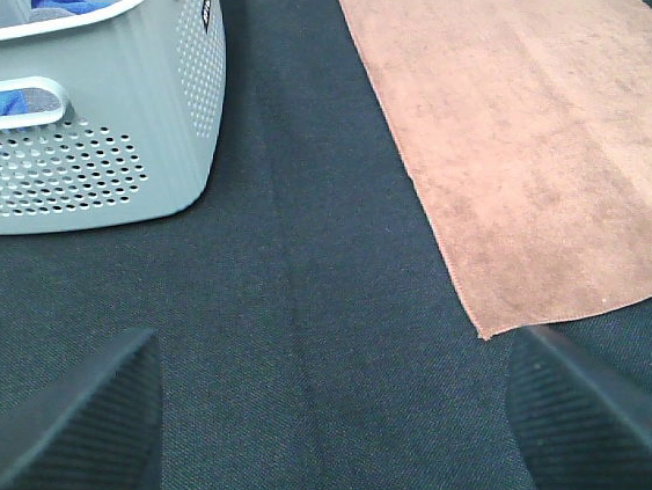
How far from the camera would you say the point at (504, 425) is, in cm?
It's roughly 36 cm from the lens.

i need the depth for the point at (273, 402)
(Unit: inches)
Its depth is about 15 in.

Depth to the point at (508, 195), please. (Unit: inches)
The camera is 18 in from the point at (508, 195).

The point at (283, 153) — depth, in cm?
The depth is 51 cm.

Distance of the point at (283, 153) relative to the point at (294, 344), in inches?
Approximately 8 in.

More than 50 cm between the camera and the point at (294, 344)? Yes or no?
no

